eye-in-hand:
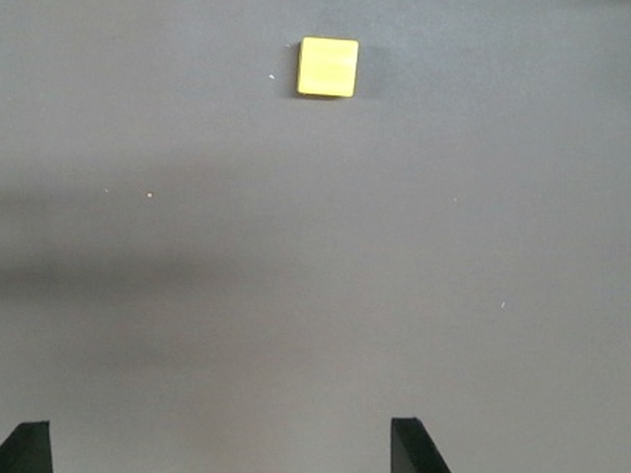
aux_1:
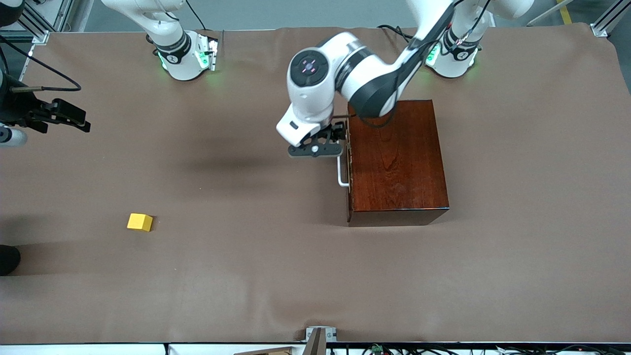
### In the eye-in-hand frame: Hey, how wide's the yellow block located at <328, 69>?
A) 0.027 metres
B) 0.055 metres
B

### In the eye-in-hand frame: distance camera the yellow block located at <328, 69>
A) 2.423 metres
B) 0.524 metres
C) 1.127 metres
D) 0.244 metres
B

